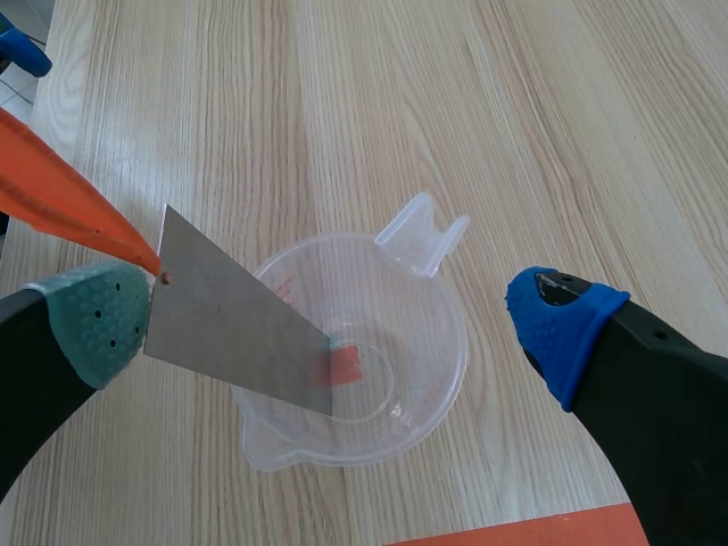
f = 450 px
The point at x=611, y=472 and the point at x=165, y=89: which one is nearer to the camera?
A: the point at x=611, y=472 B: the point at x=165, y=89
A
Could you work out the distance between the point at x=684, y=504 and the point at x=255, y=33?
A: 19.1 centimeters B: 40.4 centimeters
B
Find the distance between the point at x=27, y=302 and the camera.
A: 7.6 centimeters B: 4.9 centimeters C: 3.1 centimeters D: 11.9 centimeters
A
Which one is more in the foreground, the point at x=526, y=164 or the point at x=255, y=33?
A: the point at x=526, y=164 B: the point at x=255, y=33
A
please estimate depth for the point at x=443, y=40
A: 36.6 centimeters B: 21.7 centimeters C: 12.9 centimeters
A
